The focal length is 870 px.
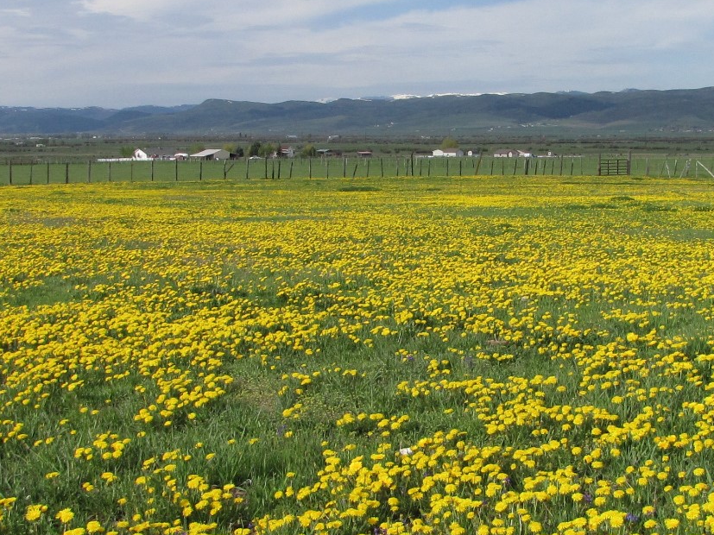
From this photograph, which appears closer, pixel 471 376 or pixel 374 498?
pixel 374 498

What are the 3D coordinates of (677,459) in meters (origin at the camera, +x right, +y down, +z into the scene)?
(2.57, 1.54, 6.64)

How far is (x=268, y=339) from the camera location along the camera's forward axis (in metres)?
11.5

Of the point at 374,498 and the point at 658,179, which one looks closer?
the point at 374,498

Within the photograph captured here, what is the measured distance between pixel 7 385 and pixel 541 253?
1320 cm

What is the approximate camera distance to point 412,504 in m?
6.37

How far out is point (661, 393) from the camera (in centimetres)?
832

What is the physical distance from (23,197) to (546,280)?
40.2 m

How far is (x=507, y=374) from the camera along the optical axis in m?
9.52

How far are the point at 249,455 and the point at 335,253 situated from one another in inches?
560

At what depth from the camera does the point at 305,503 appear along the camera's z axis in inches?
253

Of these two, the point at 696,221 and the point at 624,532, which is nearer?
the point at 624,532

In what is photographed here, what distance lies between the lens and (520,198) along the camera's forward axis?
148 feet

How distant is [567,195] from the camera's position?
47.6 m

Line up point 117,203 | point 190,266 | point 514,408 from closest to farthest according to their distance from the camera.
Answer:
point 514,408 < point 190,266 < point 117,203

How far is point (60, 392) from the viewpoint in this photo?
31.7 feet

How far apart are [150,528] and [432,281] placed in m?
10.2

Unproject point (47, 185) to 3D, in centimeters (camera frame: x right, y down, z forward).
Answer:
(-2147, -578, 6444)

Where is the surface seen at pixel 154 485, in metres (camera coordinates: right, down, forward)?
(-1.53, 1.68, 6.88)

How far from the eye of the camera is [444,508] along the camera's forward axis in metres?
5.95

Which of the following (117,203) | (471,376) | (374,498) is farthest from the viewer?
(117,203)

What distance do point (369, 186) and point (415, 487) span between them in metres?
52.8

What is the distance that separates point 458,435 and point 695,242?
16.7 m
